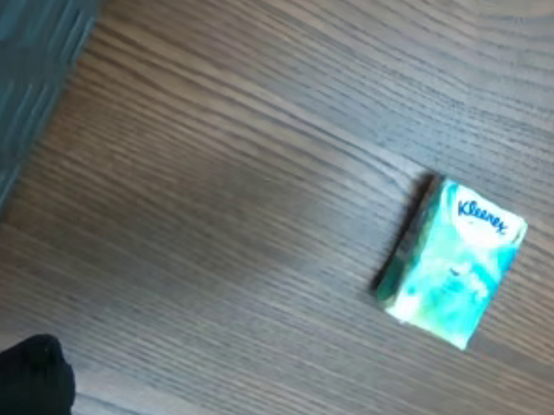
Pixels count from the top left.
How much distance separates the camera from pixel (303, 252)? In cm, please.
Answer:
32.6 cm.
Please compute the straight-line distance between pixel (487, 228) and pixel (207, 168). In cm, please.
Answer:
14.4 cm.
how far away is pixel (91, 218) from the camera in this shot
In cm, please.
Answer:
32.2 cm.
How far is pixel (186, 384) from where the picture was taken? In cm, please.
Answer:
33.3 cm.
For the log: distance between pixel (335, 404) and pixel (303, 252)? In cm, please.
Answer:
8.5 cm.
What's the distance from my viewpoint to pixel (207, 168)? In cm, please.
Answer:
31.9 cm.
